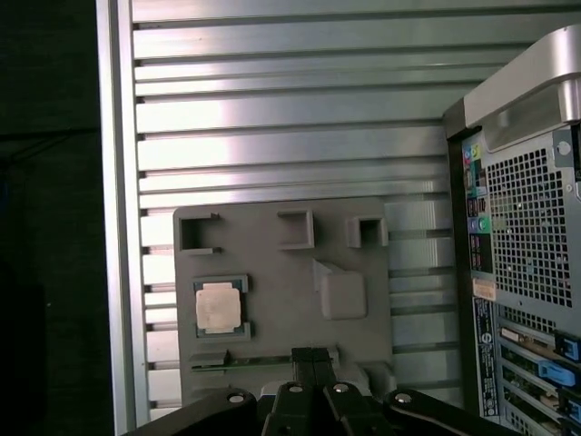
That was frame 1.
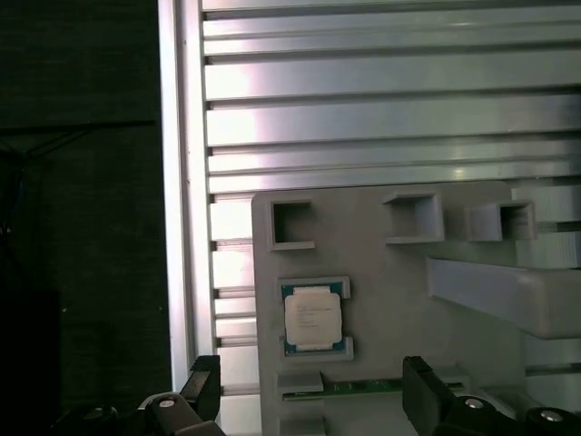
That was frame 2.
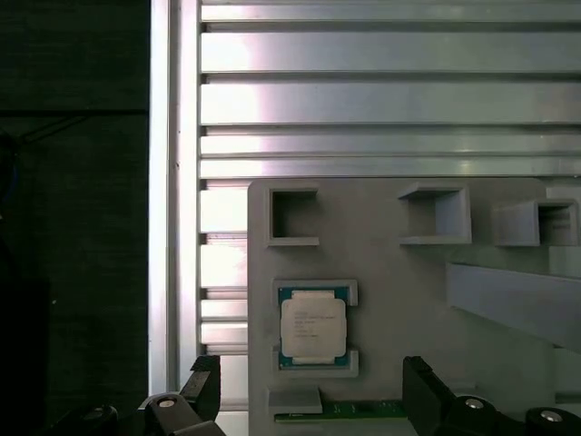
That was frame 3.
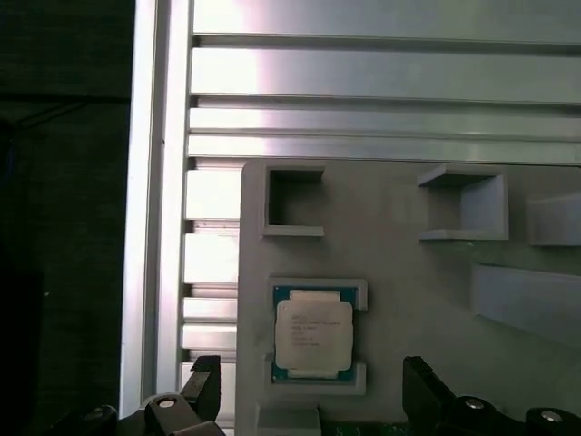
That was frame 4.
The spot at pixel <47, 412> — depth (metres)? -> The spot at pixel <47, 412> has a depth from the camera of 1.029 m.
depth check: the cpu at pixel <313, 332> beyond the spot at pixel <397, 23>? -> no
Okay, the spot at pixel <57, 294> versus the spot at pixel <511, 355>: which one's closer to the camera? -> Looking at the spot at pixel <57, 294> and the spot at pixel <511, 355>, what sits nearer the lens is the spot at pixel <511, 355>.
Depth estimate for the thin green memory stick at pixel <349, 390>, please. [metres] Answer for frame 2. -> The photo places the thin green memory stick at pixel <349, 390> at a depth of 0.273 m.
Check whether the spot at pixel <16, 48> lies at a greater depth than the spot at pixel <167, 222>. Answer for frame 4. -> yes
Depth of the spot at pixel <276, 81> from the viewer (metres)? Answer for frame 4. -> The spot at pixel <276, 81> is at a depth of 0.231 m.
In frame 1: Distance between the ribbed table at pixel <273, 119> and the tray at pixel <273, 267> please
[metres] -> The direct distance between the ribbed table at pixel <273, 119> and the tray at pixel <273, 267> works out to 0.155 m.
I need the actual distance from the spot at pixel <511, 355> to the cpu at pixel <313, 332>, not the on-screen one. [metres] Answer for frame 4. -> distance from the spot at pixel <511, 355> to the cpu at pixel <313, 332> is roughly 0.124 m
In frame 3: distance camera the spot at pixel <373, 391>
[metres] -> The camera sees the spot at pixel <373, 391> at a depth of 0.252 m.
